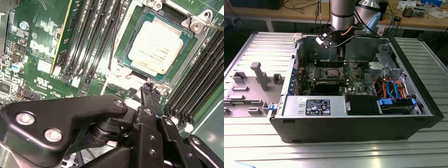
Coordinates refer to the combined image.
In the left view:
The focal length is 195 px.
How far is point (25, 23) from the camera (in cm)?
18.0
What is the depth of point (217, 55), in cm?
19.1
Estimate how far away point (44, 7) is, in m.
0.173
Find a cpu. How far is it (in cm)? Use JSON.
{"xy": [155, 44], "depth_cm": 18.1}
